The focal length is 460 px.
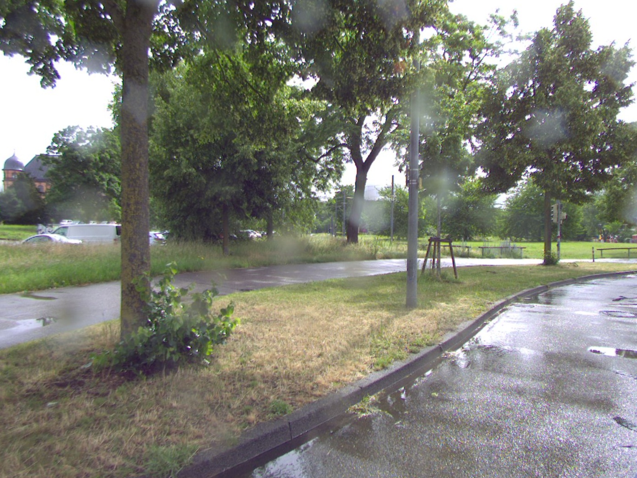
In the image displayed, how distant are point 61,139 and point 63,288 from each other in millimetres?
64182

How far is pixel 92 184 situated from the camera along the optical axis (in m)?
64.8

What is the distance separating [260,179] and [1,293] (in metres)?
10.2

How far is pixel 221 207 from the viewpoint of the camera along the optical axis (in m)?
19.3

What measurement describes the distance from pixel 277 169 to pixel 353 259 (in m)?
5.68

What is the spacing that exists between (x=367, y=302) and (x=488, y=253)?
21.9 metres

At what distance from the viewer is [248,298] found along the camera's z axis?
9.16 meters

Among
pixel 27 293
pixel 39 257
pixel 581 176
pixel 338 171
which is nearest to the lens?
pixel 27 293

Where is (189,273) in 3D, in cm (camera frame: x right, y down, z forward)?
(-388, 99, 1366)

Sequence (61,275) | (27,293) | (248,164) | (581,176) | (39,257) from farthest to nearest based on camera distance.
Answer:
(581,176) → (248,164) → (39,257) → (61,275) → (27,293)

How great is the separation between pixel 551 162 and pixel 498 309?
11.7m

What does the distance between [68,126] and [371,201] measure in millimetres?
46323

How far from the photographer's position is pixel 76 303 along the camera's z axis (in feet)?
27.2

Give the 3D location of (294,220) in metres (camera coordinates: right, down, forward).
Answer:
(-1.79, -1.31, 32.76)

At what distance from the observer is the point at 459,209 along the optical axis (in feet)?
216

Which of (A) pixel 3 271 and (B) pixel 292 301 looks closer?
(B) pixel 292 301

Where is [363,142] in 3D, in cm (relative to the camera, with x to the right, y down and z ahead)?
(223, -462, 2265)

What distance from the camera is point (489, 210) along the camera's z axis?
2671 inches

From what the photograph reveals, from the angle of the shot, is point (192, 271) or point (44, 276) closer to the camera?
point (44, 276)

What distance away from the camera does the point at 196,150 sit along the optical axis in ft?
54.5

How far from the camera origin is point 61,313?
751 cm

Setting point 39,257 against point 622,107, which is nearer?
point 39,257

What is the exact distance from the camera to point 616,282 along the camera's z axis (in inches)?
581
